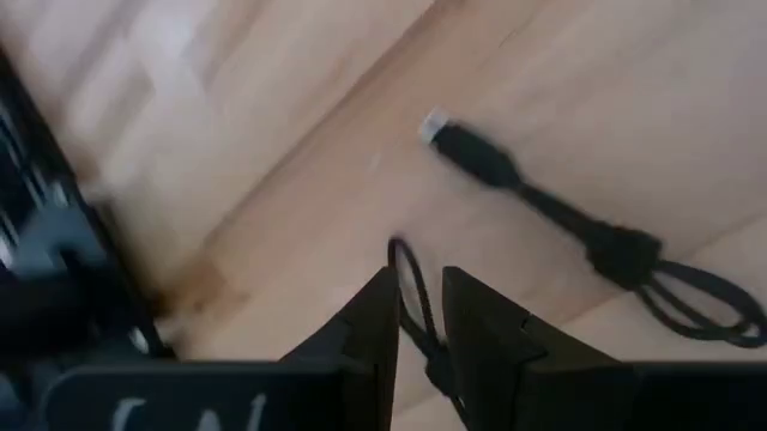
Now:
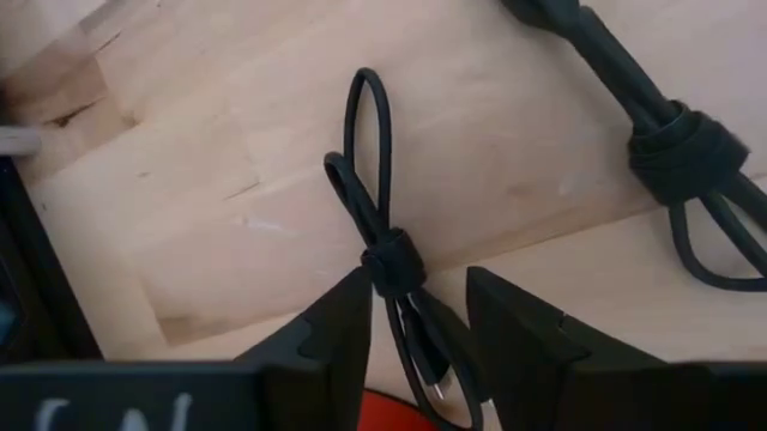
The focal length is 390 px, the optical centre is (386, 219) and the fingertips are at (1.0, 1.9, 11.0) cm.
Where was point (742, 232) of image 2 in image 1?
[673, 298]
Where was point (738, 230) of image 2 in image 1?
[671, 297]
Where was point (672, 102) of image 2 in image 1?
[597, 223]
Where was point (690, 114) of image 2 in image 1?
[613, 229]
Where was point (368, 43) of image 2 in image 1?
[392, 215]
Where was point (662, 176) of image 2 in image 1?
[612, 269]
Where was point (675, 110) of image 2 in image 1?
[599, 228]
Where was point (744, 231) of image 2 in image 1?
[674, 298]
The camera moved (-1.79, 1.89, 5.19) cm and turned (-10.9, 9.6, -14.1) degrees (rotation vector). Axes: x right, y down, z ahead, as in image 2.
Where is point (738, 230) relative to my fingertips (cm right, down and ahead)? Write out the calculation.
In image 1: (671, 297)
Lens distortion: small
Corrected for the turn = (671, 297) rotated by (10.9, -9.6, 14.1) degrees = (560, 270)
Shift in x = 560 - 738 = -178 px
Pixels from centre = 560 - 386 = 174 px
Depth = (focal length × move right - pixels from centre × move ahead) / shift = (390 × (-1.79) - 174 × 5.19) / (-178) = (-698.1 - 903.06) / (-178) = -1601.16 / (-178) = 9.0 cm
Right of the camera = (x - centre x) × depth / focal length = (738 - 386) × 9.0 / 390 = 8.1 cm
Down from the camera = (y - centre y) × depth / focal length = (230 - 219) × 9.0 / 390 = 0.3 cm
From the fingertips = (right, down, depth) - fingertips = (8.1, 0.3, 9.0) - (1.0, 1.9, 11.0) = (7.1, -1.6, -2.0) cm
If I closed now, would that point be between the fingertips? no
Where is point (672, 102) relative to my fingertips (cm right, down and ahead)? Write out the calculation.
In image 1: (597, 223)
Lens distortion: small
Corrected for the turn = (597, 223) rotated by (10.9, -9.6, 14.1) degrees = (522, 192)
Shift in x = 522 - 672 = -150 px
Pixels from centre = 522 - 386 = 136 px
Depth = (focal length × move right - pixels from centre × move ahead) / shift = (390 × (-1.79) - 136 × 5.19) / (-150) = (-698.1 - 705.84) / (-150) = -1403.94 / (-150) = 9.4 cm
Right of the camera ≈ 7.1 cm
Down from the camera ≈ -2.8 cm
From the fingertips = (right, down, depth) - fingertips = (7.1, -2.8, 9.4) - (1.0, 1.9, 11.0) = (6.1, -4.7, -1.6) cm
If I closed now, would that point be between the fingertips? no
